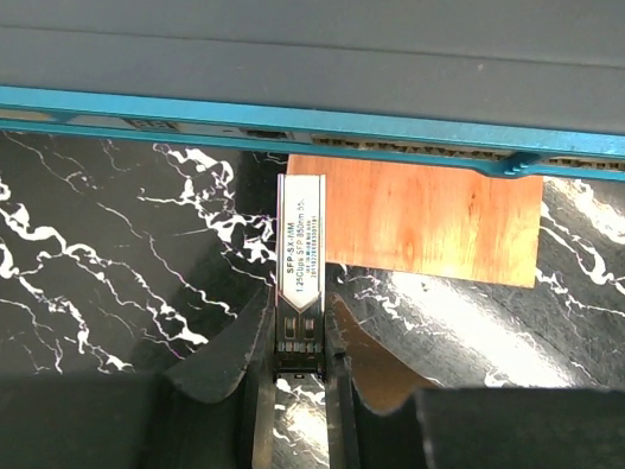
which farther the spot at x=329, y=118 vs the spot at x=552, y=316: the spot at x=552, y=316
